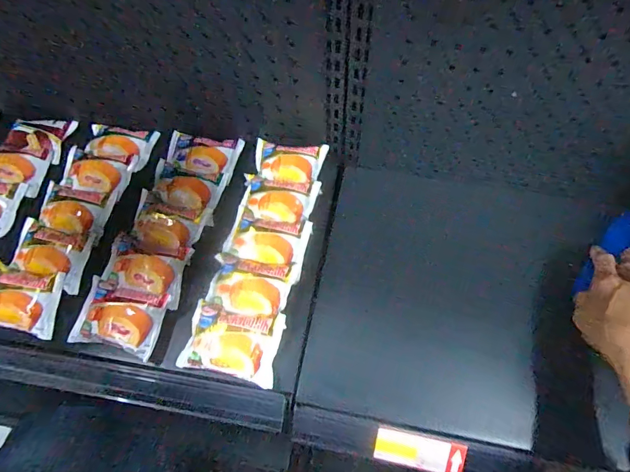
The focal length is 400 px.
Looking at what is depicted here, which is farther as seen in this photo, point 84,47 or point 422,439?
point 84,47

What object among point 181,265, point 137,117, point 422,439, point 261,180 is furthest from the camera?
point 137,117

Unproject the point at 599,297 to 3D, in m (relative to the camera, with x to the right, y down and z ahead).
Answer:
(0.299, 0.064, 0.416)

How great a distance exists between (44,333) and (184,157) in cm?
28.5

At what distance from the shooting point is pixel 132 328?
444mm

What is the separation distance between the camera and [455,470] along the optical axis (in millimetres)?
417

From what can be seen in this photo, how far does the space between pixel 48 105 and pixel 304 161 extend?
0.391 metres

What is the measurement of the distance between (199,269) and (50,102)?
353 mm

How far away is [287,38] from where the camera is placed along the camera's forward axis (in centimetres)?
52.2

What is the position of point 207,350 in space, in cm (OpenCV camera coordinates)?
(-11.6, 12.4, 43.2)

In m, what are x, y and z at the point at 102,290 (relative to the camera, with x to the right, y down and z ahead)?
(-0.246, 0.063, 0.462)

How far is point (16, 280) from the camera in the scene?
0.472 meters

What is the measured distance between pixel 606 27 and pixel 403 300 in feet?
1.266

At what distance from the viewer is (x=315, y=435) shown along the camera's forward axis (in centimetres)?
45.4

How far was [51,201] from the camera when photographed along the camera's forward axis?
0.516 m

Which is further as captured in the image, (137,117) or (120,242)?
(137,117)

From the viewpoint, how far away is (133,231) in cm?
49.8

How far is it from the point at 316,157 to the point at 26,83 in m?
0.432

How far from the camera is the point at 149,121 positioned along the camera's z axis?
598 millimetres

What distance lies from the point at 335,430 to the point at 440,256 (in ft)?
0.821

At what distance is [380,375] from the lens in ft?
1.589

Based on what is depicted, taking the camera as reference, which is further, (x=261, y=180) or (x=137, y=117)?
(x=137, y=117)

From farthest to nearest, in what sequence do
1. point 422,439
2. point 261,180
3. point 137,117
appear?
point 137,117 > point 261,180 > point 422,439
